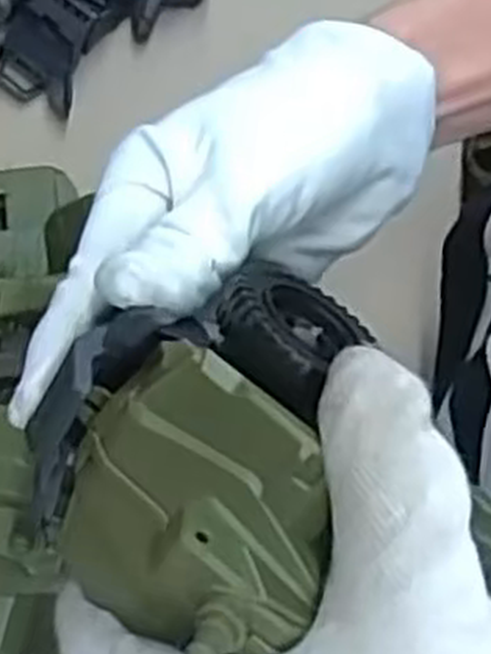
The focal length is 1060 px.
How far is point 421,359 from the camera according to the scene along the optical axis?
20.08 inches

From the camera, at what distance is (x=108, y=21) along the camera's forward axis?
21.29 inches

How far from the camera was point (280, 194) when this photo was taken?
0.288 metres

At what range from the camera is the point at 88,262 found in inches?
11.30

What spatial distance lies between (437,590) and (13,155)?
382 millimetres

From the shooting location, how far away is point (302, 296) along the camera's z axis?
0.927 ft

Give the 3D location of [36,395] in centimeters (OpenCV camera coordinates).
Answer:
(-5.4, 1.8, 27.2)

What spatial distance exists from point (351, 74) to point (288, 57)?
0.020 meters

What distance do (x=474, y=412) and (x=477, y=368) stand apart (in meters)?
0.016

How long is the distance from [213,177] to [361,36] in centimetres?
6.5

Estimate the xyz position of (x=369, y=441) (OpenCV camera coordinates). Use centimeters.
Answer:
(2.5, 2.3, 22.4)

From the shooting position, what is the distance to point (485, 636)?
21.7cm

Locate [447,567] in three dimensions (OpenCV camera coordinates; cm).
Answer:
(3.9, 4.7, 21.7)

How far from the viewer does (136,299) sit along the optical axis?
0.840ft

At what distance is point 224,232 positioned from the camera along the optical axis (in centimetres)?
28.3

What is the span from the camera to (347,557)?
22.5 centimetres
